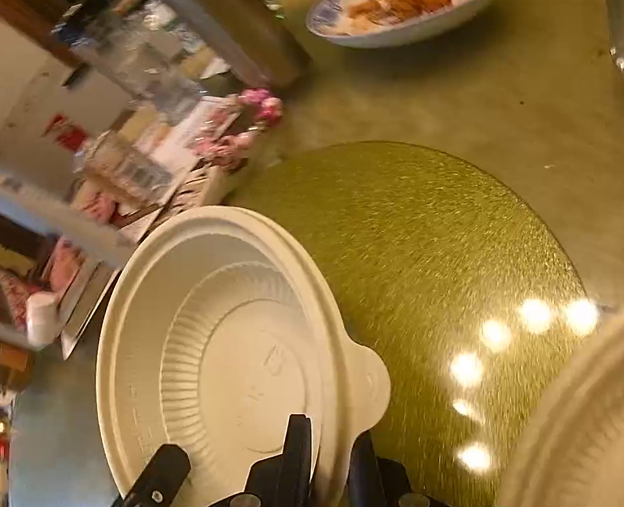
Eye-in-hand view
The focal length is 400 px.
Question: i need the depth for the spot at pixel column 286, row 202
[inches]
Answer: 10.4

Question: Depth-wise, the white ribbed bowl at column 222, row 358 or the spot at pixel column 471, row 369: which comes first? It may not be in the frame, in which case answer can't see it.
Answer: spot at pixel column 471, row 369

